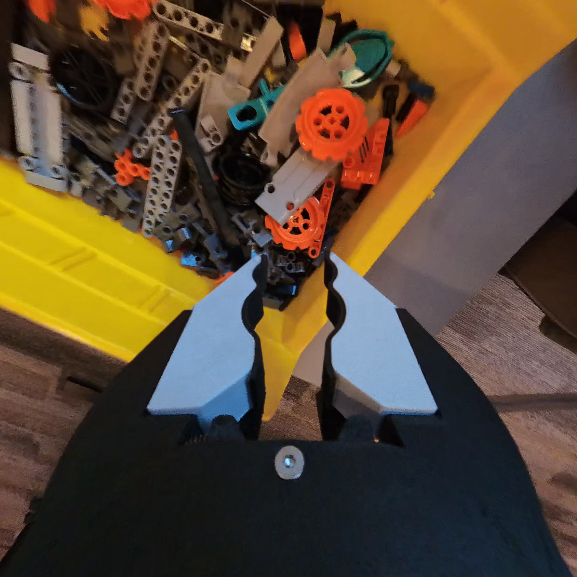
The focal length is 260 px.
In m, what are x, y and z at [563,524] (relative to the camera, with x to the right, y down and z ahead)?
(1.733, 1.479, 1.636)

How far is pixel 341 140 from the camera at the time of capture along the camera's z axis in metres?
0.142

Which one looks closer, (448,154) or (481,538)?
(481,538)

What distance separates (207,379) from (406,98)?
0.197 m

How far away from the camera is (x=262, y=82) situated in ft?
0.483

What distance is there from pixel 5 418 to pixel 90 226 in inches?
72.90

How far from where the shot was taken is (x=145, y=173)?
0.560ft

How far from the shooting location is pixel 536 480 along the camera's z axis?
56.86 inches

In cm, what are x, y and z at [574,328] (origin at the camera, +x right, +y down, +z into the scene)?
(38.8, 5.3, 34.2)

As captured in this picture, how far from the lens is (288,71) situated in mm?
150

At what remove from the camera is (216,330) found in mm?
87

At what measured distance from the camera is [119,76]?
0.154m

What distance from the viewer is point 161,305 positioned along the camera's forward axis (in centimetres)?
15.9

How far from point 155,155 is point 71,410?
1650 mm

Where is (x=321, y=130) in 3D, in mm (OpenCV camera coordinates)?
(19, -91, 146)

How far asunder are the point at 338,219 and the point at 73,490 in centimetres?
18.2

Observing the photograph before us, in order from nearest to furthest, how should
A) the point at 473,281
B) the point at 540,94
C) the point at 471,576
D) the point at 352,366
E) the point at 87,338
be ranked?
1. the point at 471,576
2. the point at 352,366
3. the point at 87,338
4. the point at 540,94
5. the point at 473,281

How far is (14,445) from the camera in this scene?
1.444m

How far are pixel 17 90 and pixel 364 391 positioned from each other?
9.15 inches

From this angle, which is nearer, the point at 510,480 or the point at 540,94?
the point at 510,480

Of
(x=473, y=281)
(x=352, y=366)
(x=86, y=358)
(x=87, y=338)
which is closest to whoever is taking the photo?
(x=352, y=366)

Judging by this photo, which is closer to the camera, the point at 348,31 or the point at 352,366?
the point at 352,366

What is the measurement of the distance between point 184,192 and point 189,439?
16.6 centimetres
